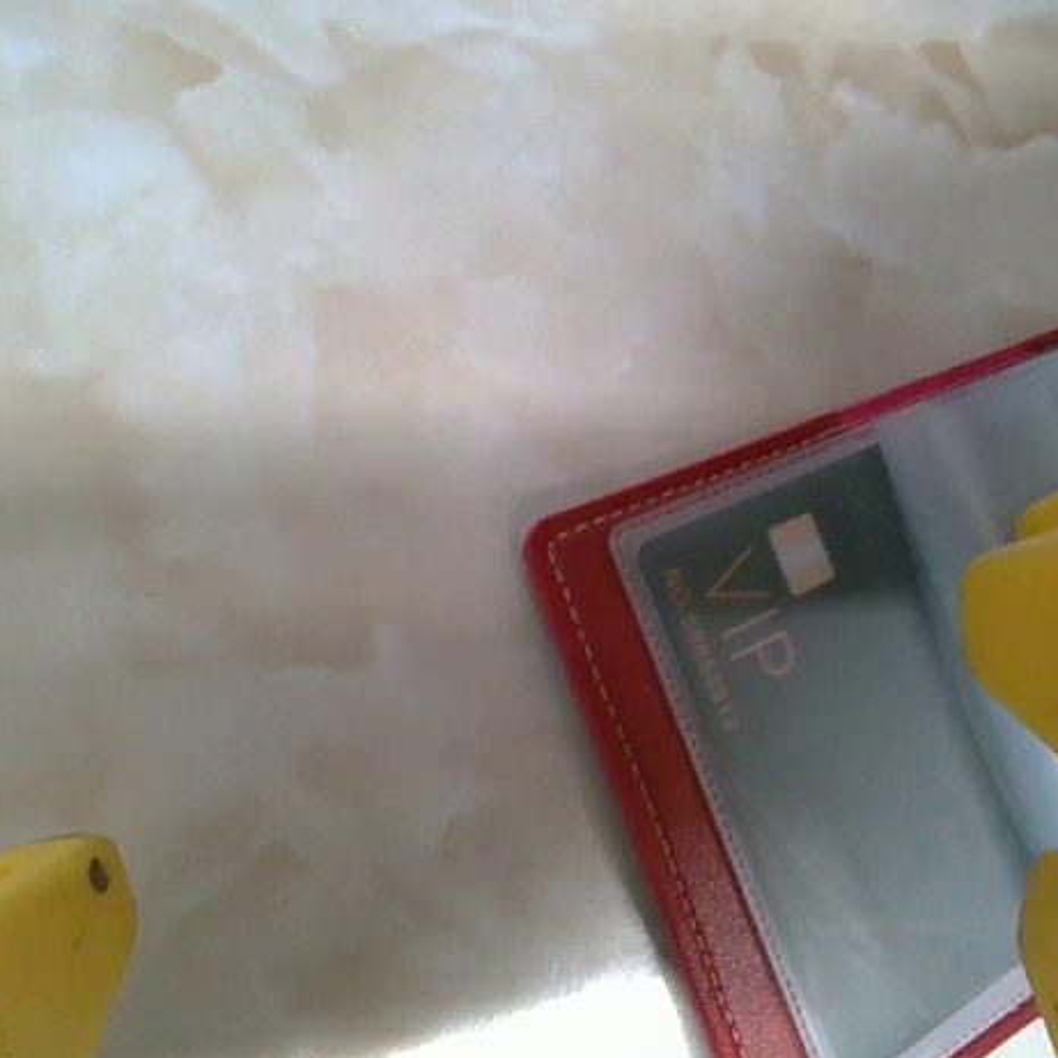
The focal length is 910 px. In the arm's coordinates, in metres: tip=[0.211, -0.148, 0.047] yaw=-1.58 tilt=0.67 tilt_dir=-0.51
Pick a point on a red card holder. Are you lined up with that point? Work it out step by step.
Red card holder: at (730, 965)
Where the gripper would land if it went straight down: (487, 829)
Offset right in the image ≈ 0.036 m
Offset up in the image ≈ -0.021 m
Image right, in the arm's axes = (cos(yaw), sin(yaw)) = (cos(-1.58), sin(-1.58)) = (-0.009, -1.000)
Image up, in the arm's axes = (-sin(yaw), cos(yaw)) = (1.000, -0.009)
Move = offset right × image right + offset up × image up = 0.036 × (-0.009, -1.000) + (-0.021) × (1.000, -0.009) = (-0.021, -0.036) m
New position = tip + move = (0.211, -0.148) + (-0.021, -0.036) = (0.190, -0.184) m
Distance to move = √((-0.021)² + (-0.036)²) = 0.042 m
Lined up (within 0.02 m)? 0.042 ≥ 0.02, so no
